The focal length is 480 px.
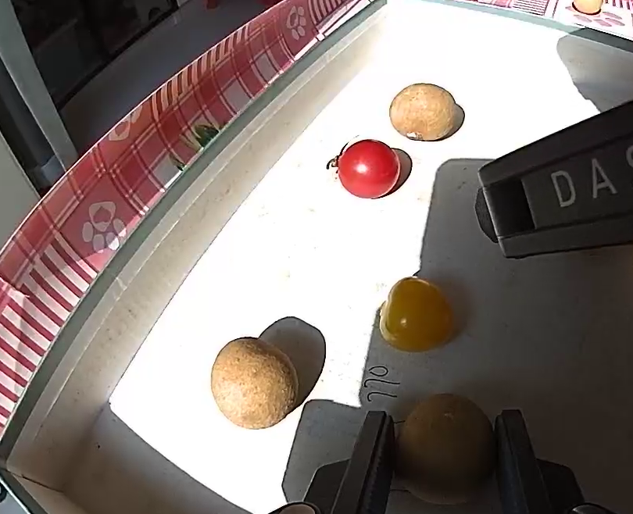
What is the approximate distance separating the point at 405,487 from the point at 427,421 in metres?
0.02

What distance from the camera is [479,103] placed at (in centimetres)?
21.6

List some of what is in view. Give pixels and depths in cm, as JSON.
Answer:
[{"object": "brown round fruit", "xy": [446, 447], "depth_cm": 9.9}, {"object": "shallow white tray", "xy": [183, 229], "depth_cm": 16.8}]

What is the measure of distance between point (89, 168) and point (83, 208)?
0.047ft

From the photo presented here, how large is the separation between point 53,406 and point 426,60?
0.785 feet

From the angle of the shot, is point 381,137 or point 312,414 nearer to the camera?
point 312,414

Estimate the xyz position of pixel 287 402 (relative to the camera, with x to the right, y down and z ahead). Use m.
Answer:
(-0.009, 0.038, 0.123)

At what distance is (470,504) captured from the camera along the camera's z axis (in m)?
0.11

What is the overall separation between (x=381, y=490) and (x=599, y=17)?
36.4cm

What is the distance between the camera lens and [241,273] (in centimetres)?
17.2

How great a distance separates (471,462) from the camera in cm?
9.7

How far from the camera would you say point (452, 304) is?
0.485 feet

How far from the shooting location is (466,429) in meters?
0.10

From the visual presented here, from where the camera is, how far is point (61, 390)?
0.427ft

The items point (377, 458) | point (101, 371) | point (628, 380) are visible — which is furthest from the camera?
point (101, 371)

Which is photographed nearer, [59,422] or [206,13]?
[59,422]

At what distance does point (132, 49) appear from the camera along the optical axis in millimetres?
1762

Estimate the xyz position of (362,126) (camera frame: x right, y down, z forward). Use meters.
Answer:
(0.019, -0.059, 0.215)
